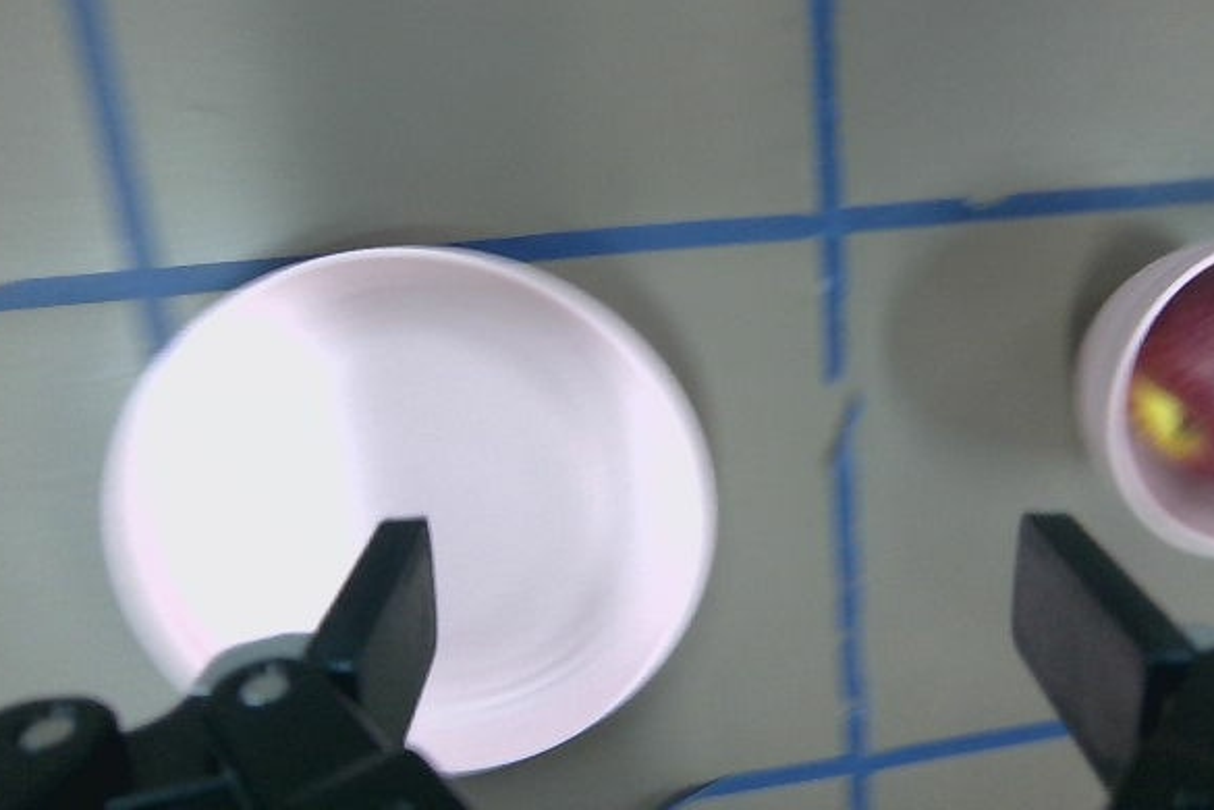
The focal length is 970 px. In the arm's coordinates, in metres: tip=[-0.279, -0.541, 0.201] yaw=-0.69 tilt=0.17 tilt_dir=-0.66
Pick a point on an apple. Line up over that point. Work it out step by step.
Apple: pixel (1212, 393)
Where the gripper would land: (610, 326)
Gap right in the picture ≈ 0.214 m
Gap up in the picture ≈ -0.033 m
Picture right, in the arm's axes = (cos(yaw), sin(yaw)) = (cos(-0.69), sin(-0.69)) = (0.771, -0.637)
Picture up, in the arm's axes = (-sin(yaw), cos(yaw)) = (0.637, 0.771)
Move = gap right × picture right + gap up × picture up = 0.214 × (0.771, -0.637) + (-0.033) × (0.637, 0.771) = (0.144, -0.162) m
Target = tip + move = (-0.279, -0.541) + (0.144, -0.162) = (-0.135, -0.703) m
Distance to move = √(0.144² + (-0.162)²) = 0.217 m
Lined up already (within 0.02 m)? 0.217 ≥ 0.02, so no
